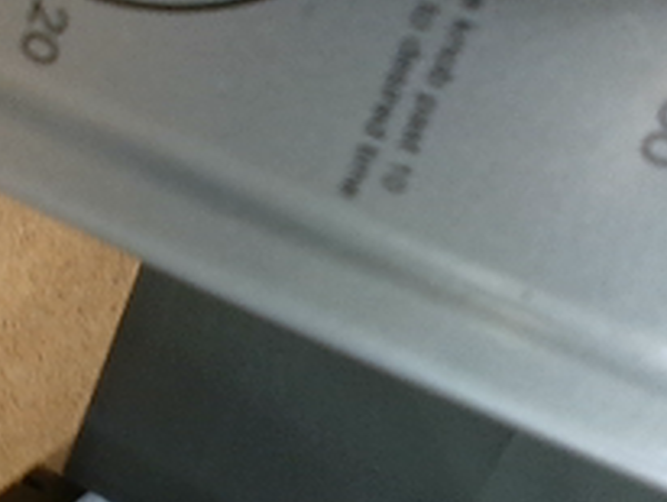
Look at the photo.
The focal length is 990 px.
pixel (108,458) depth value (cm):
52
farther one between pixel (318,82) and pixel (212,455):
pixel (212,455)
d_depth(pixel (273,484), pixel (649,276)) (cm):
43
